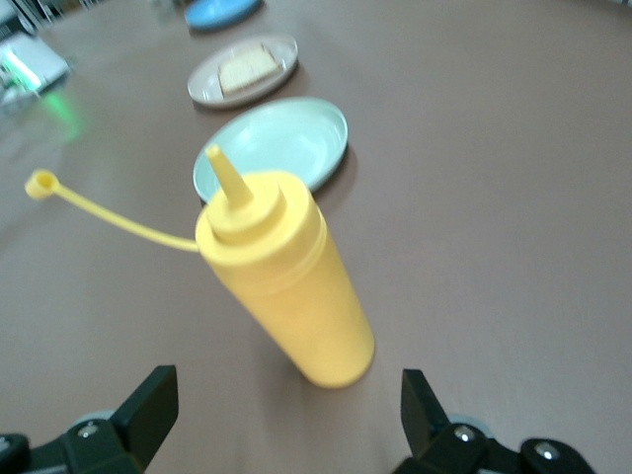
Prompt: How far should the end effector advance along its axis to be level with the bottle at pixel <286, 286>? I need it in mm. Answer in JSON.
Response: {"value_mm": 24}

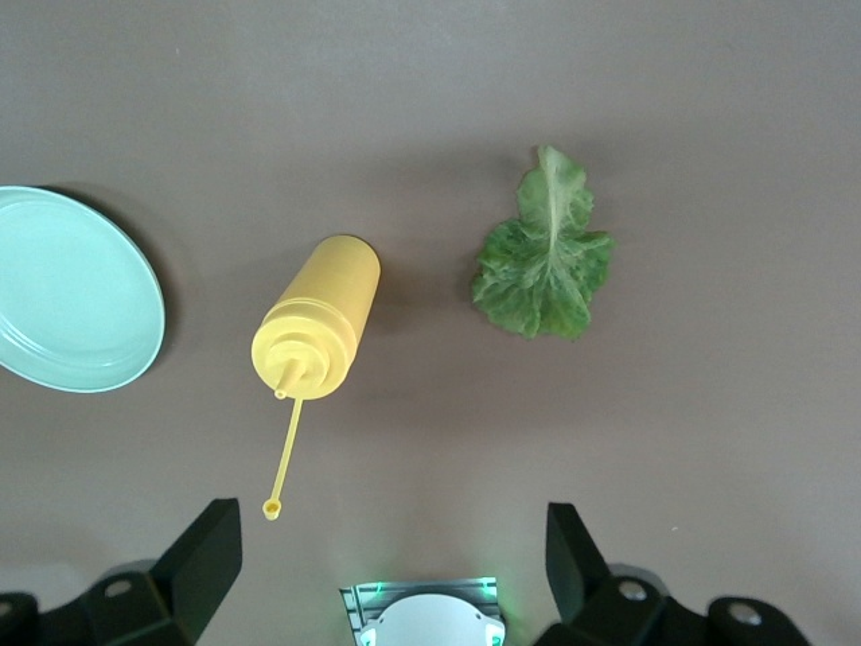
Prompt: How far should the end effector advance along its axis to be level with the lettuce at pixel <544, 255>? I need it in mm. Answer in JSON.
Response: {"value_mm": 291}

